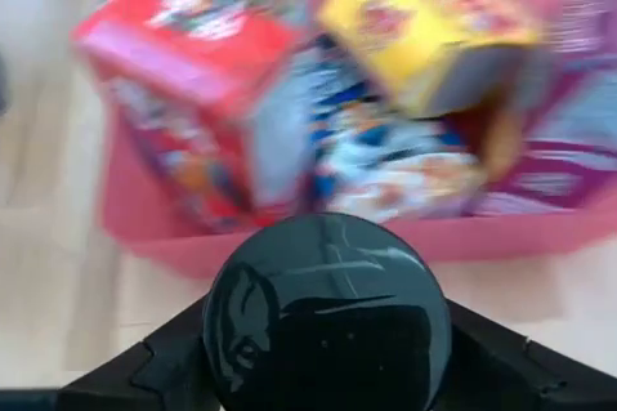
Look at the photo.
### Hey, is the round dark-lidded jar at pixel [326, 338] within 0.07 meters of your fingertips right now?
yep

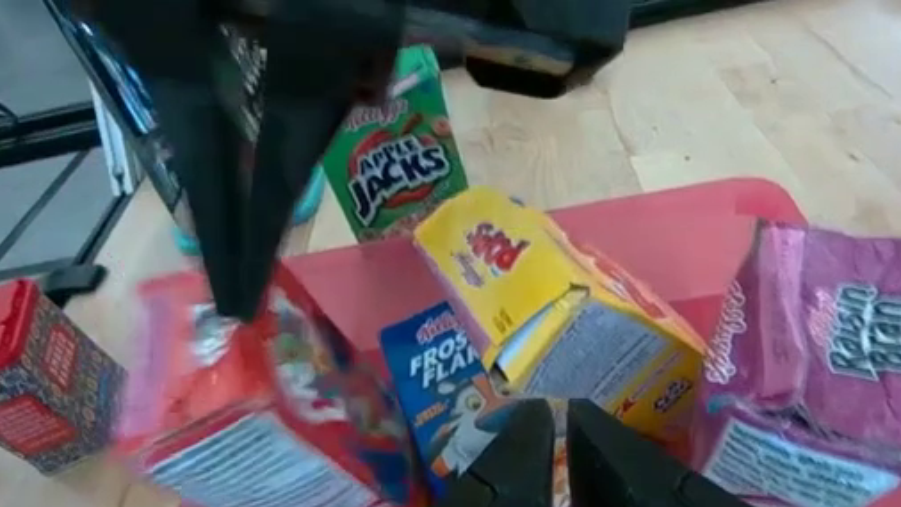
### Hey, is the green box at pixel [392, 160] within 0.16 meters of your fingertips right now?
nope

